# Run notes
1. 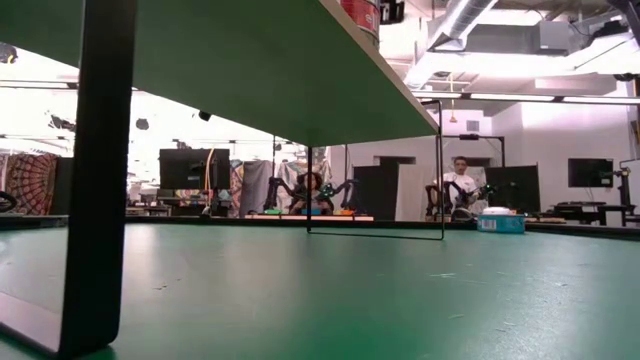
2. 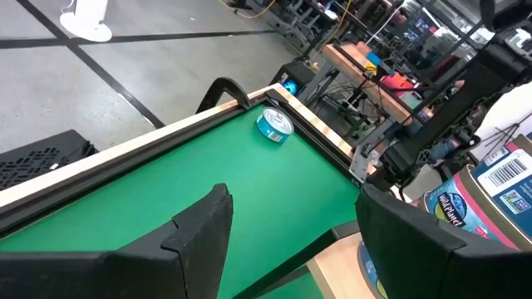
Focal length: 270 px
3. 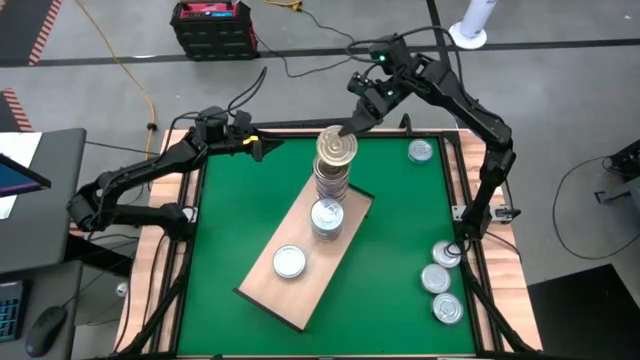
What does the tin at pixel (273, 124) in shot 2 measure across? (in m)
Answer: about 0.078 m
